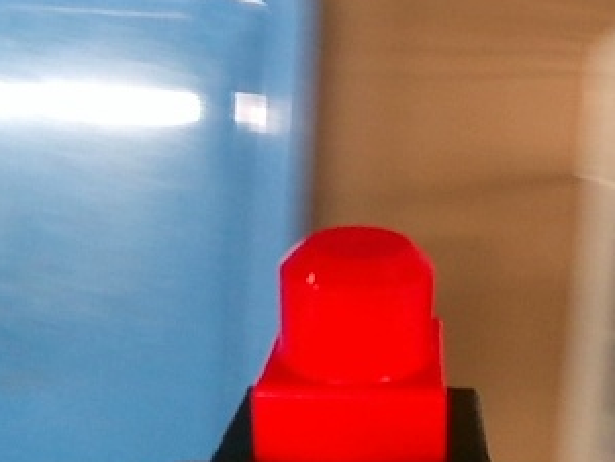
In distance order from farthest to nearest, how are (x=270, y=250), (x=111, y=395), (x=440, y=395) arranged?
(x=111, y=395), (x=270, y=250), (x=440, y=395)

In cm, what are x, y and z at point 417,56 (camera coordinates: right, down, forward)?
(5.1, -8.1, 35.8)

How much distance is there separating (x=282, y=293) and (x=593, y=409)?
287 millimetres

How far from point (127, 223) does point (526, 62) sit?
0.648ft

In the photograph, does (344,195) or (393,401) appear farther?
(344,195)

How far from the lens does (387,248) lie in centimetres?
13.4

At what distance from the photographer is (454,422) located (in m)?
0.14

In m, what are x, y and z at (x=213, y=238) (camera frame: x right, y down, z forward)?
(-0.042, 0.003, 0.372)

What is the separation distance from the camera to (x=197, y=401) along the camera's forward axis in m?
0.38

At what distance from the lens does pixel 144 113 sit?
0.37m

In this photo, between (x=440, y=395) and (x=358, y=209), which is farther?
(x=358, y=209)

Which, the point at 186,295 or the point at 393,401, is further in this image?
the point at 186,295

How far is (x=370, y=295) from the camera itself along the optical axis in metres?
0.13

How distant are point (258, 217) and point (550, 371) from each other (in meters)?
0.16

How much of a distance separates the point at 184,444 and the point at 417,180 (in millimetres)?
163

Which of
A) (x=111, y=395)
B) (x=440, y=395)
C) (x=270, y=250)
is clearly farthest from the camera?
(x=111, y=395)

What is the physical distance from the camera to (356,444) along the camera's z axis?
0.13 m

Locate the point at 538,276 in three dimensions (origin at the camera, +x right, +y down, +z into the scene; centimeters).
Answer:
(11.0, 2.2, 36.8)

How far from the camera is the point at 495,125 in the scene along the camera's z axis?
14.19 inches

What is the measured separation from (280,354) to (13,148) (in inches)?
10.73

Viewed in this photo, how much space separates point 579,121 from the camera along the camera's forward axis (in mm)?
359

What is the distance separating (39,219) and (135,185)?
45 millimetres

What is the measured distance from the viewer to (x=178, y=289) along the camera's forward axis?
37.6 centimetres
